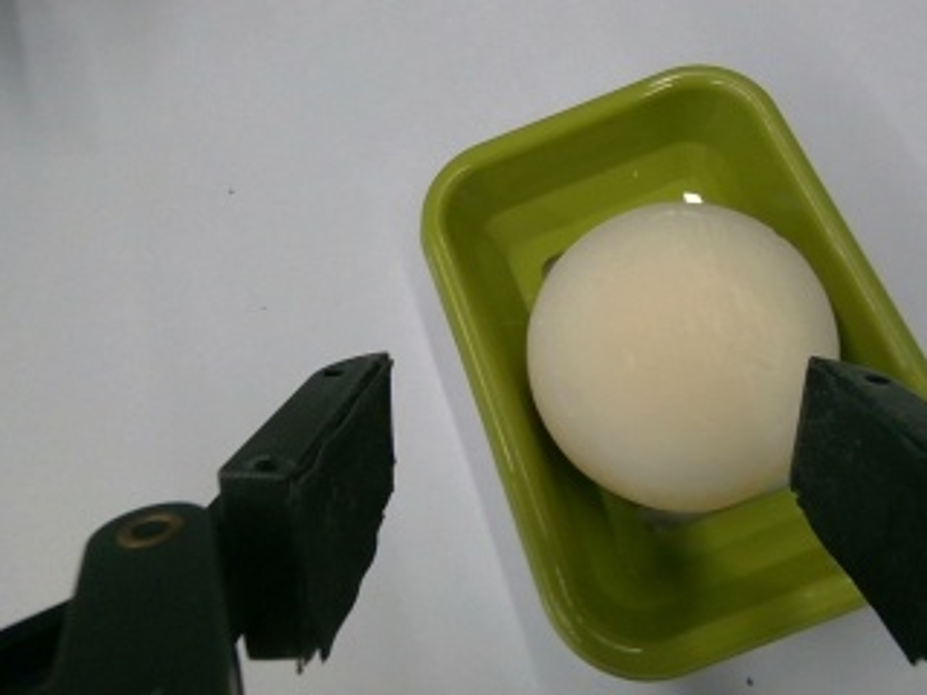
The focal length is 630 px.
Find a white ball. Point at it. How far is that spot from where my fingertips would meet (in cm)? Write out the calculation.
Where the fingertips would meet: pixel (581, 395), depth ≈ 11.2 cm
White ball: pixel (679, 322), depth ≈ 12.6 cm
Ahead = object depth - fingertip depth = 12.6 - 11.2 = 1.4 cm
Right of the fingertips ≈ 2.1 cm
Down from the fingertips ≈ -1.4 cm
Total distance = √(ahead² + right² + down²) = √(1.4² + 2.1² + (-1.4)²) = 2.9 cm
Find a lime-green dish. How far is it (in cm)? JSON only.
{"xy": [667, 597], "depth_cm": 14.0}
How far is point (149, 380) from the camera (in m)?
0.194
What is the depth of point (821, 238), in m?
0.142
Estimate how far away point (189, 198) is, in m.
0.213
